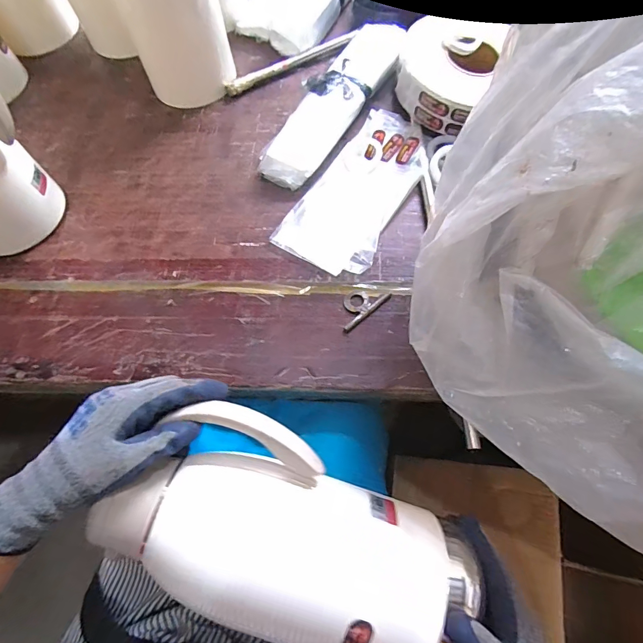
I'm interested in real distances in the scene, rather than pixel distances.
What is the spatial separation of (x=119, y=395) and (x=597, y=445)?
0.343 m

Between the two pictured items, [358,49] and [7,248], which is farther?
[358,49]

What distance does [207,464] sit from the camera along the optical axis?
0.350m

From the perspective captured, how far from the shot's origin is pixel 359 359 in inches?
18.31

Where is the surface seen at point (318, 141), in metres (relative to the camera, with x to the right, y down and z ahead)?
(-0.004, -0.250, 0.560)

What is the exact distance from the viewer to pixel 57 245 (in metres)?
0.532

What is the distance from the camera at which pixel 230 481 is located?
13.60 inches

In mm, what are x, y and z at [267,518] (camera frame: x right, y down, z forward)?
(-45, 165, 336)

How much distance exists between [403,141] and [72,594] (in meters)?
0.657

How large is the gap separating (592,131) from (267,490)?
1.138ft

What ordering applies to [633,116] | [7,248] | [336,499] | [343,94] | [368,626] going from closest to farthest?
[633,116] < [368,626] < [336,499] < [7,248] < [343,94]

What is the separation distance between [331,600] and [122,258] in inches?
17.82

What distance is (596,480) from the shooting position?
265 millimetres

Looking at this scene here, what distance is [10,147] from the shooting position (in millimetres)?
461

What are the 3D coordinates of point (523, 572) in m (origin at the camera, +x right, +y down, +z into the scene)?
(0.257, 0.320, 0.514)

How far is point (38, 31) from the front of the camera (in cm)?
66.8

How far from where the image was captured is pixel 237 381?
456 mm

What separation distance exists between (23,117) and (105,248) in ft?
0.941

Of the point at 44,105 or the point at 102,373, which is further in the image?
the point at 44,105

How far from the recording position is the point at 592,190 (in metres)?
0.295

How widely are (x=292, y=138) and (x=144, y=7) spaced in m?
0.256

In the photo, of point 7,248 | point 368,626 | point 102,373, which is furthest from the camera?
point 7,248

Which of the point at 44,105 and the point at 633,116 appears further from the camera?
the point at 44,105
